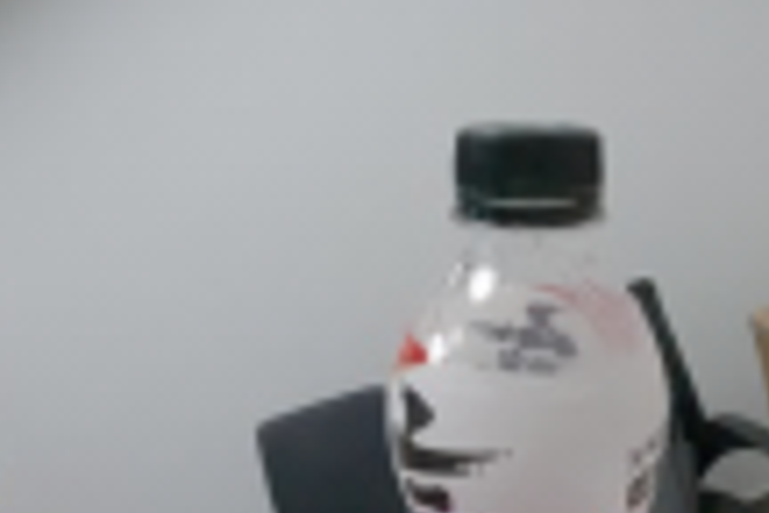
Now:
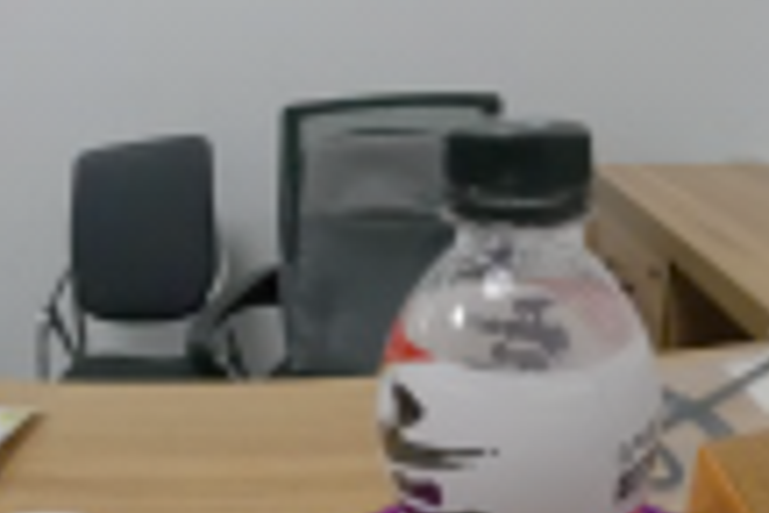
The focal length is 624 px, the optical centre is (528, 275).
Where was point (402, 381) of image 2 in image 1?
moved
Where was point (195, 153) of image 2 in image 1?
[378, 403]
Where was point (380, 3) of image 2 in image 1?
hidden
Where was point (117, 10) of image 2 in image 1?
[250, 278]
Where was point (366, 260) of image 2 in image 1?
hidden
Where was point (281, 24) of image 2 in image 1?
[417, 258]
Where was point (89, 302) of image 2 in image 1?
out of view
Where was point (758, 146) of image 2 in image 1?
out of view
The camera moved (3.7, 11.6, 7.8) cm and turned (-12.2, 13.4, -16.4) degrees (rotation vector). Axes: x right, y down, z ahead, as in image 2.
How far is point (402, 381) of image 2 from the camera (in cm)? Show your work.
In image 1: it moved, so can't triangulate
Depth ≈ 12.4 cm
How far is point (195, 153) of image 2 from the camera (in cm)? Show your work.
In image 1: (378, 403)
Lens distortion: too large to triangulate
Depth ≈ 113.9 cm
